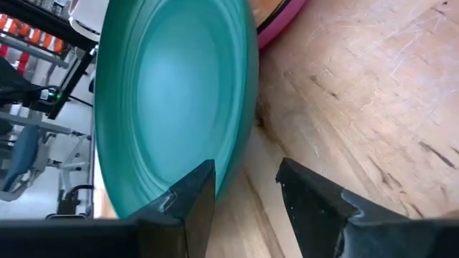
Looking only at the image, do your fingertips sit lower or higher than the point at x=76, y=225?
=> Higher.
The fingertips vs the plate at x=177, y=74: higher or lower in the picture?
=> Lower.
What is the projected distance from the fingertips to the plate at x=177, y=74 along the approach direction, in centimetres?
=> 11.1 cm.
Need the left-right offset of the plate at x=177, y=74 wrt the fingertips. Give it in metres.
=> Left by 0.056 m.
